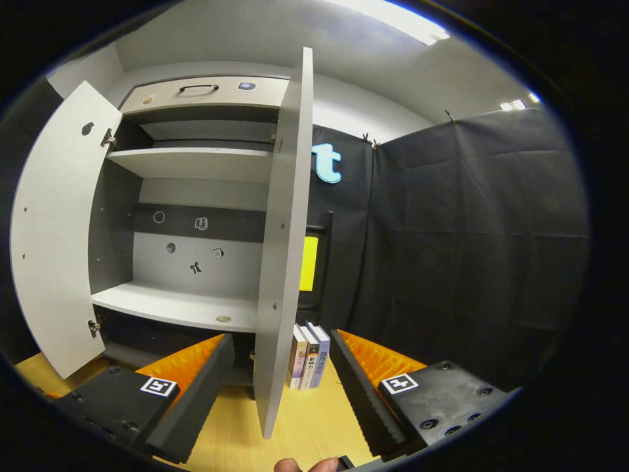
> Which of the point at (188, 130) and the point at (366, 337) is at the greater distance from the camera?
point at (366, 337)
> Need depth of the point at (327, 376) from the camera. (Unit: mm) Leave out the unit.
642
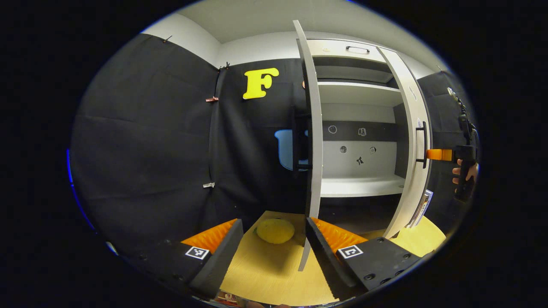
> Which of the point at (237, 68) and the point at (168, 202) is at the greater distance from the camera?
point at (237, 68)
> Need depth of the point at (229, 173) from the camera. (Unit: mm) Leave out the unit.
1020
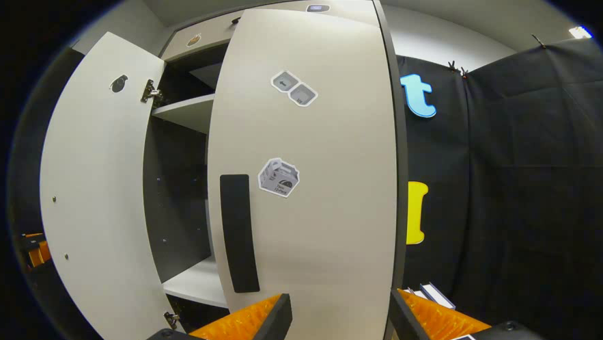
> Which of the point at (455, 250) and the point at (319, 107) is at the greater distance from the camera?
point at (455, 250)
> Need depth of the point at (451, 185) from the camera. (Unit: mm) Leave out the unit.
903
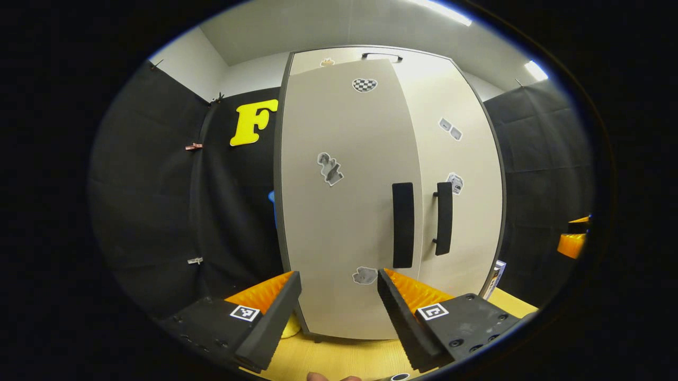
> Which of the point at (267, 285) and the point at (258, 215) is at the greater distance from the camera?
point at (258, 215)
> Need depth of the point at (242, 204) from the camera. (Unit: mm) Leave out the unit.
775
